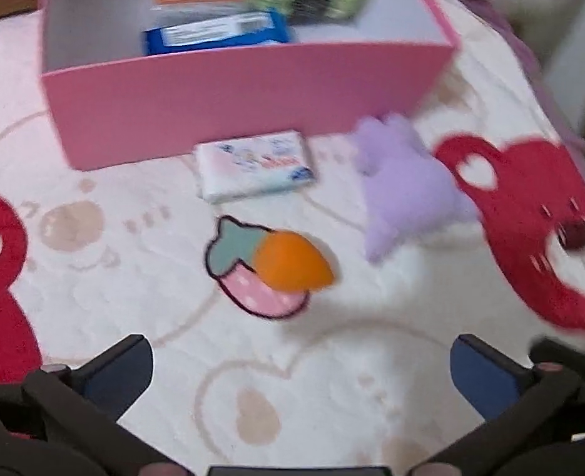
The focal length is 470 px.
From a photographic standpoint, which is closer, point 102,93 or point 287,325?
point 102,93

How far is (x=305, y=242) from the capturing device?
31.2 centimetres

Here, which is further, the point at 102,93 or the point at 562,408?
the point at 102,93

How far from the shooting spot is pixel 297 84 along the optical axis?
0.301 metres

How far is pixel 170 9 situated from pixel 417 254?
0.947 ft

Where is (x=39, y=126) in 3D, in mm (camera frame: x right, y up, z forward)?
(-198, 87, 324)

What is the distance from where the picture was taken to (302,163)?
0.343 meters

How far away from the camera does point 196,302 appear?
0.307 metres

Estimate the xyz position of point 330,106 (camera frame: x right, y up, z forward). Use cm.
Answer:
(2.8, 9.8, 34.1)

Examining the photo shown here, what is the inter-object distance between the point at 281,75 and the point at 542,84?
36.4cm

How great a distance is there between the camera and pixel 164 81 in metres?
0.258

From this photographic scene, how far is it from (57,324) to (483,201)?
1.149ft

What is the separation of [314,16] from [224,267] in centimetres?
25.1

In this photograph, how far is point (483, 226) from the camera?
378mm

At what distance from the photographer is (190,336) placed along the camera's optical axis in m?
0.297

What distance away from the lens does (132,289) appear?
30.0 cm

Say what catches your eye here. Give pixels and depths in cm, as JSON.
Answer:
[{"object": "pink box", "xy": [230, 108], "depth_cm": 30.6}]

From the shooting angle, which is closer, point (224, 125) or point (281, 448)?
point (281, 448)
